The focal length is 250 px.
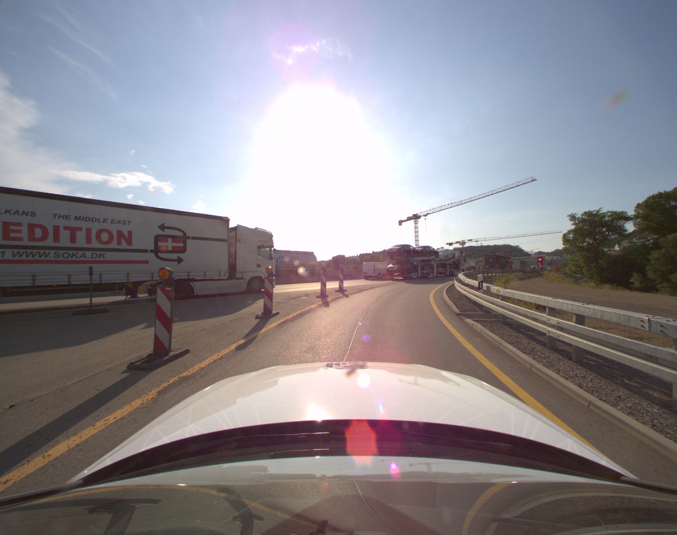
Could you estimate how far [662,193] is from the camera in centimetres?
7425

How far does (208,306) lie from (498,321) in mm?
9601

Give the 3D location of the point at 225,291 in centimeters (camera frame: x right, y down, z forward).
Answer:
(-604, 131, 1302)

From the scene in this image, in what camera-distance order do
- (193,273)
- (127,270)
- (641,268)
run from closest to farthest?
(127,270) → (193,273) → (641,268)

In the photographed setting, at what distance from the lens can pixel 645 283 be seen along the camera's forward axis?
77061 millimetres

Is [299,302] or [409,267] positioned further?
[409,267]

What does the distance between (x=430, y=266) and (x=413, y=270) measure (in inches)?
170

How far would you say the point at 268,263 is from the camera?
48.9 ft

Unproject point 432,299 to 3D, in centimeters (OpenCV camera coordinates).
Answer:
(393, 145, 1115)

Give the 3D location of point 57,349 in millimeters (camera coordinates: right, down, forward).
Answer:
(-5204, 1500, 4620)

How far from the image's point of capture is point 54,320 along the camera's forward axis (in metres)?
6.99

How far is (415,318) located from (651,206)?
114m

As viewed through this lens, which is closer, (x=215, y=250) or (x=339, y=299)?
(x=339, y=299)

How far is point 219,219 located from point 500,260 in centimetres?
5959

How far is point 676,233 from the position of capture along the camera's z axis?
239 ft

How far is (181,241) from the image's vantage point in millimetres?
11514

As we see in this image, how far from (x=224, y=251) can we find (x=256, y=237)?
2021 mm

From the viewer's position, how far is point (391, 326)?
6442mm

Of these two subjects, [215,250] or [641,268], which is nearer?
[215,250]

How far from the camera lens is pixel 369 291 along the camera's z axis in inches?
580

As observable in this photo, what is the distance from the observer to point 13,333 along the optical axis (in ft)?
18.5

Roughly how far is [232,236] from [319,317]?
806 cm

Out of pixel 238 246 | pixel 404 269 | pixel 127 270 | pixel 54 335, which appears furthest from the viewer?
pixel 404 269
